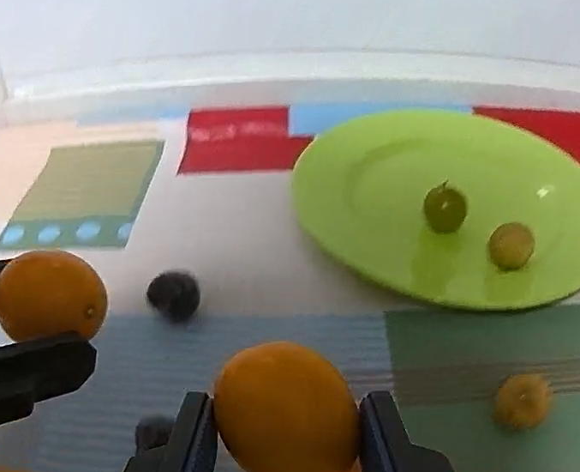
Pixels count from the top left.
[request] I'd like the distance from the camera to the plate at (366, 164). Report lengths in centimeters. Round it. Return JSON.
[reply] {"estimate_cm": 38}
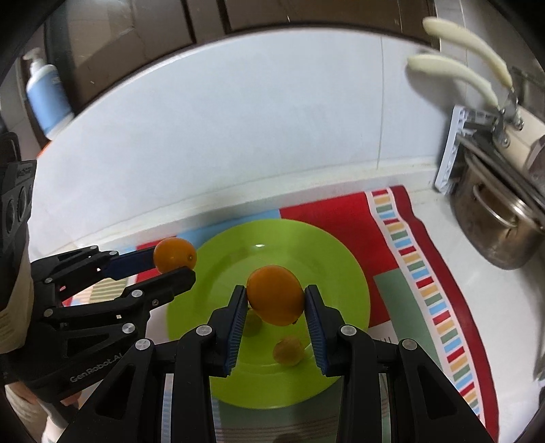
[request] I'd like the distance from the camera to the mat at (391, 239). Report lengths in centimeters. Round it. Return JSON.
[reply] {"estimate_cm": 25}
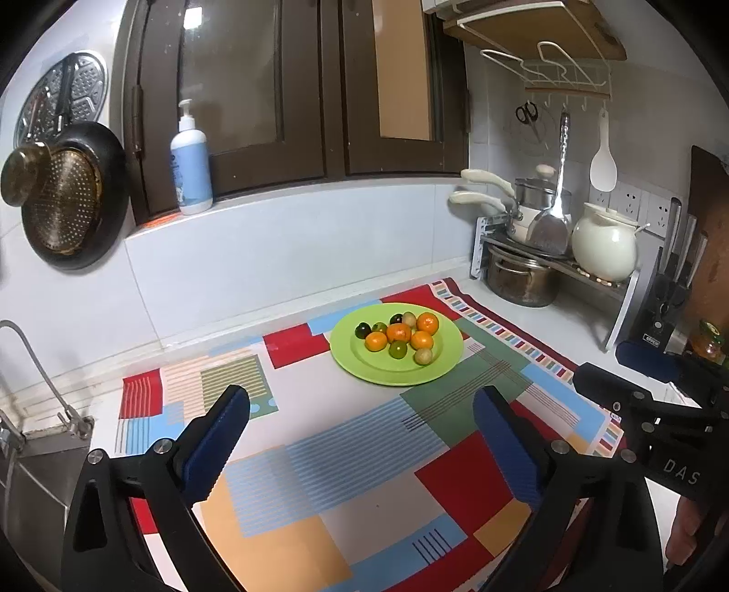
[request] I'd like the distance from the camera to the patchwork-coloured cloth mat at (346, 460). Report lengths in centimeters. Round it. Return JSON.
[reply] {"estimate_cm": 29}
